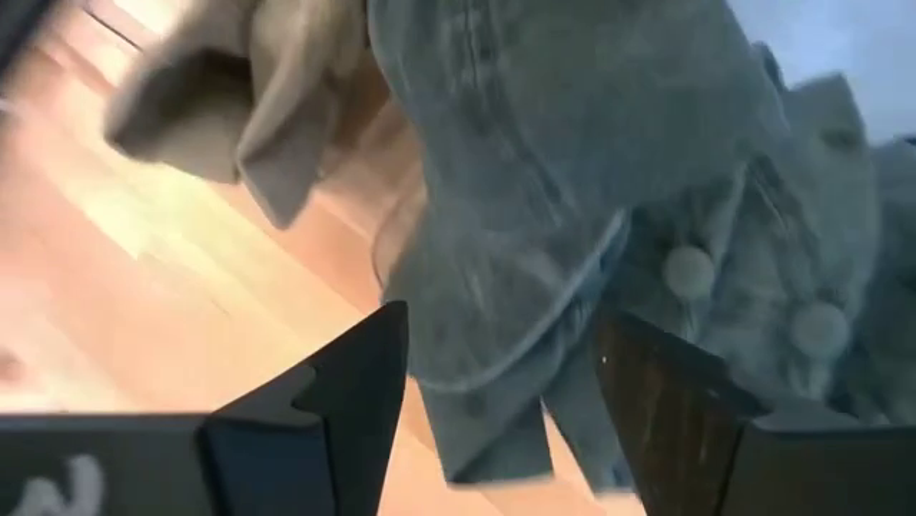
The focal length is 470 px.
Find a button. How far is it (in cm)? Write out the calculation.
Location: (819, 321)
Endpoints: (793, 316), (845, 342)
Size in pixels = sqrt((845 - 793)**2 + (342 - 316)**2) = 58 px
Real size ~ 1.8 cm
Depth = focal length * real size / size in pixels = 470 * 1.8 / 58 = 14.6 cm
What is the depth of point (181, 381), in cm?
39.3
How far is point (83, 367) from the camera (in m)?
0.41
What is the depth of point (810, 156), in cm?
15.5
